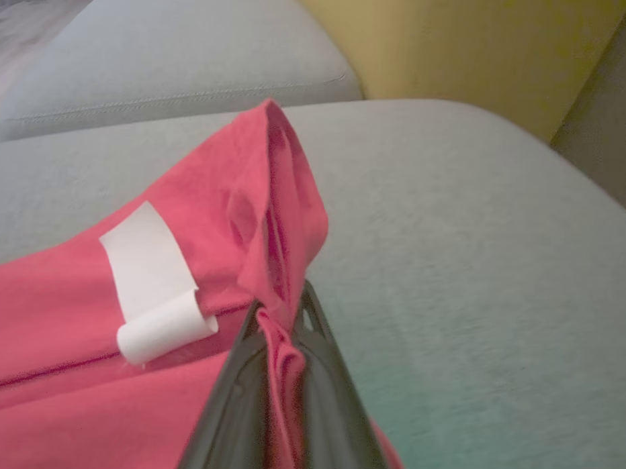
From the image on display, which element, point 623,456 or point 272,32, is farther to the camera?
point 272,32

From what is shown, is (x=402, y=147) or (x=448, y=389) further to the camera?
(x=402, y=147)

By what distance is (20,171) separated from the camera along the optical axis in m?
0.239

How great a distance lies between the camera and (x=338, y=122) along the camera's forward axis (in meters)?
0.319

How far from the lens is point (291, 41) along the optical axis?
1.809 ft

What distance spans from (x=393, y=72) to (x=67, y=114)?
0.449 m

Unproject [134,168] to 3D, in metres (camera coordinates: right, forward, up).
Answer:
(-0.135, 0.244, 0.051)

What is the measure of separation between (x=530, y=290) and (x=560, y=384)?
0.173 ft

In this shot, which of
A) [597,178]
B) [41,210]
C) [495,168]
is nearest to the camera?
[41,210]

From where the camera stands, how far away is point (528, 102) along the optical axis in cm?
52.0

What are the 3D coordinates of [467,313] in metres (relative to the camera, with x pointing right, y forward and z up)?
(0.078, 0.172, -0.040)

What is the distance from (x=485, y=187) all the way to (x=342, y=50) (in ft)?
1.492

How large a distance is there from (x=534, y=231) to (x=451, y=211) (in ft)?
0.173

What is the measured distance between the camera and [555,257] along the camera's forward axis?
0.683 ft

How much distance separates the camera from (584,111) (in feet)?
1.790

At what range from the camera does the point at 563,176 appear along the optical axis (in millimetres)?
284

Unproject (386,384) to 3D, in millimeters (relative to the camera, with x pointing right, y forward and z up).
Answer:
(32, 143, -66)

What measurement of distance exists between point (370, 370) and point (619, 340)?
13.2cm

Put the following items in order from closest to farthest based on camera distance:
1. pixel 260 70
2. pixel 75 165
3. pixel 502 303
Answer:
1. pixel 502 303
2. pixel 75 165
3. pixel 260 70

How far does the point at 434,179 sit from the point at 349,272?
0.116 metres

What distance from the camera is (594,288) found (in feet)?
0.639

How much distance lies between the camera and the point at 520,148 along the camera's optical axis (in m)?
0.312

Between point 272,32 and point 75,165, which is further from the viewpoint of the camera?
point 272,32
